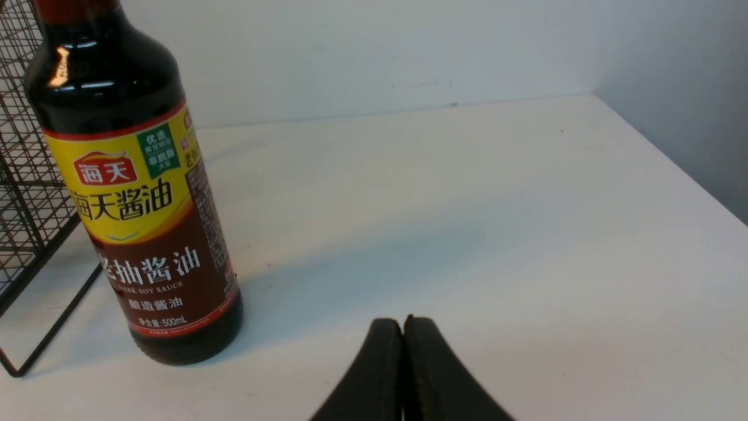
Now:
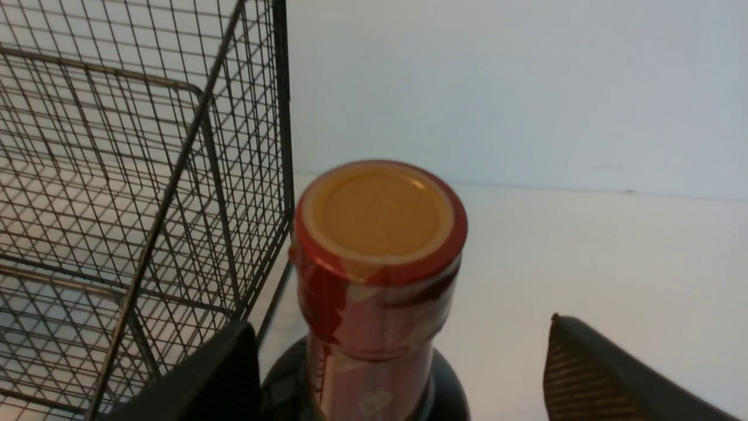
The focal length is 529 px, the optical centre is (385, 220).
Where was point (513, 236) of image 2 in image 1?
[351, 141]
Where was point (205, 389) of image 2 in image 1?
on the gripper
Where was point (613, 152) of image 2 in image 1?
[423, 65]
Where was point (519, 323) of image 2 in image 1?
[348, 187]
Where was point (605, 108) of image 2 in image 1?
[400, 25]
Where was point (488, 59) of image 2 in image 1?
out of view
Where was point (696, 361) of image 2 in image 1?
[492, 185]
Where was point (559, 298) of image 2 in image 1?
[384, 169]
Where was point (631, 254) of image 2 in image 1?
[448, 136]
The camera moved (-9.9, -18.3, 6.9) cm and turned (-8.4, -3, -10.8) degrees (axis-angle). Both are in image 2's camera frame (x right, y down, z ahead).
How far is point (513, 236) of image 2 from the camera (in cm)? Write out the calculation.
Same point in image 1: (351, 141)
Lens distortion: small
Corrected for the turn = (351, 141) rotated by (8.4, 3, 10.8) degrees = (401, 57)
Disparity in y = 57 − 236 = -179 px
Pixels from centre = 57 − 220 = -163 px
Depth = (focal length × move down − pixels from centre × move ahead) / disparity = (529 × (-18.3) − (-163) × 6.9) / (-179) = (-9680.7 − (-1124.7)) / (-179) = -8556 / (-179) = 47.8 cm
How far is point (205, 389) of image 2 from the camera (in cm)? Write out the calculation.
Same point in image 1: it moves with the camera, so can't triangulate
Depth by eye ≈ 8.9 cm
